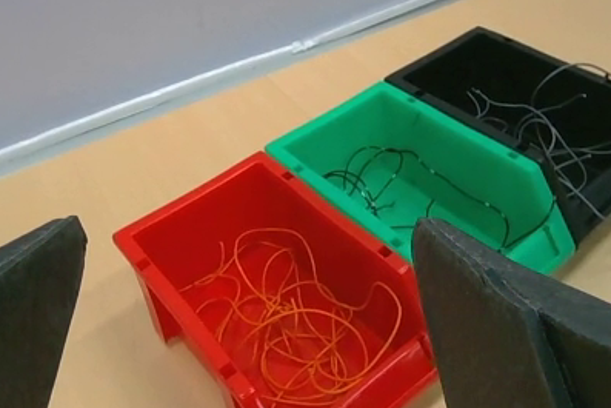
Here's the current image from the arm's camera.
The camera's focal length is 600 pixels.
* **the green plastic bin at pixel x=490, y=191 from gripper fingertips:** 32 centimetres.
* **end effector advance needed to reach the black plastic bin at pixel x=593, y=108:** 24 centimetres.
* **the red plastic bin at pixel x=176, y=245 distance along gripper axis:** 13 centimetres.
* **the black plastic bin at pixel x=593, y=108 side-to-side offset from the jaws:** 26 centimetres to the right.
* **the red plastic bin at pixel x=176, y=245 sideways distance from gripper:** 6 centimetres to the left.
